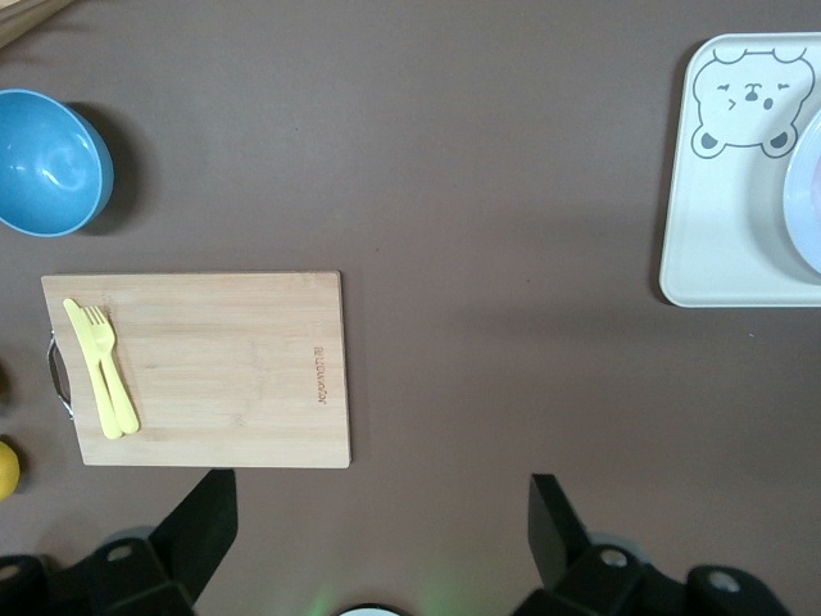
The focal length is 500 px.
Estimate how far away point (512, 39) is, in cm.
48.0
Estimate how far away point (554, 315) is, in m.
0.55
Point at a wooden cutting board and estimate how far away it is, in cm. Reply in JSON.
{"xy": [217, 366], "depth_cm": 56.6}
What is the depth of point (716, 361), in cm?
56.3
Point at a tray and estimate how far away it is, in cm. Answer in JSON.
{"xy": [720, 217], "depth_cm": 51.8}
